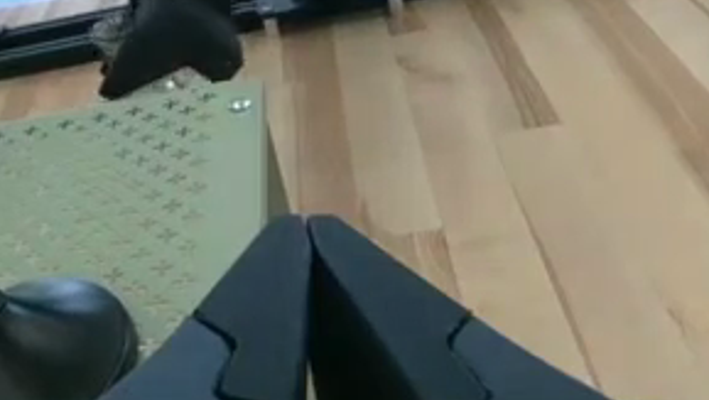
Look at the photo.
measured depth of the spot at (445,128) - 21.3 inches
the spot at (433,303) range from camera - 3.2 inches
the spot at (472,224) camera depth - 18.3 inches
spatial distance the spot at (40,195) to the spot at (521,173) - 11.5 inches
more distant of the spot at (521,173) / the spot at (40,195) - the spot at (521,173)
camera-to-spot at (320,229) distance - 4.0 inches
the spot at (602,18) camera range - 24.6 inches
